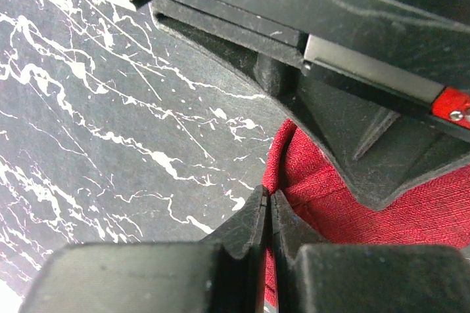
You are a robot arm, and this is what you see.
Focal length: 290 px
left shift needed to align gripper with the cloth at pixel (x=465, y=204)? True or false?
False.

